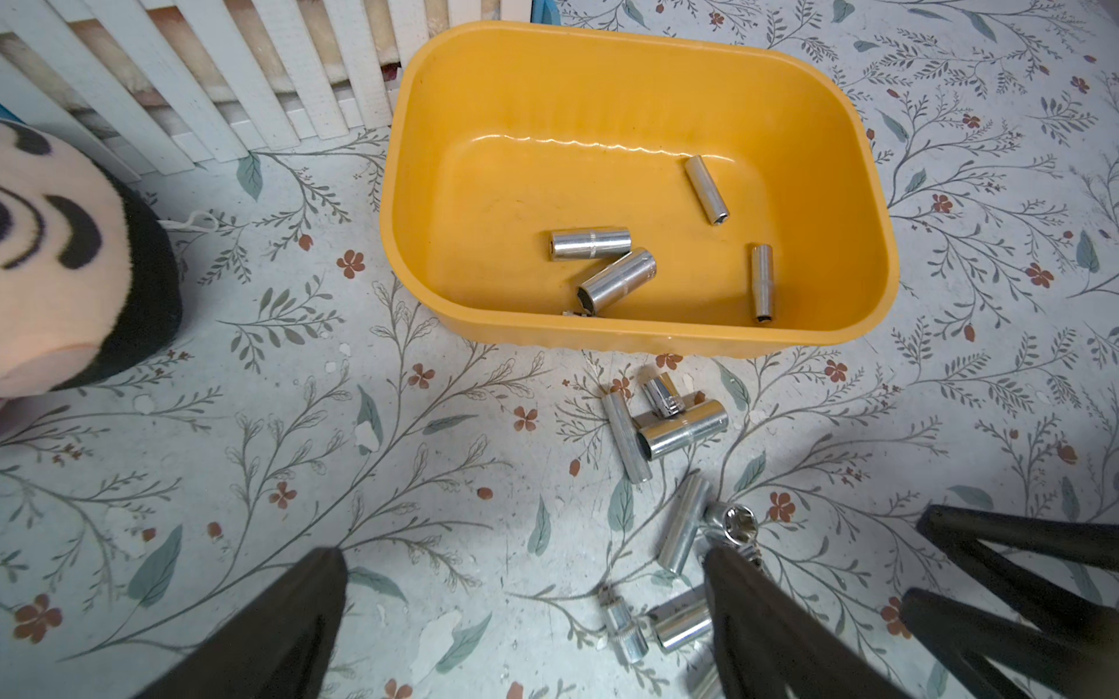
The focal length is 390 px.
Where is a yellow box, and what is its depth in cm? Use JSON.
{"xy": [636, 42], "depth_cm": 21.6}
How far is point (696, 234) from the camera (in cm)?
25.2
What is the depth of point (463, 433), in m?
0.213
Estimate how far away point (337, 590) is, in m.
0.095
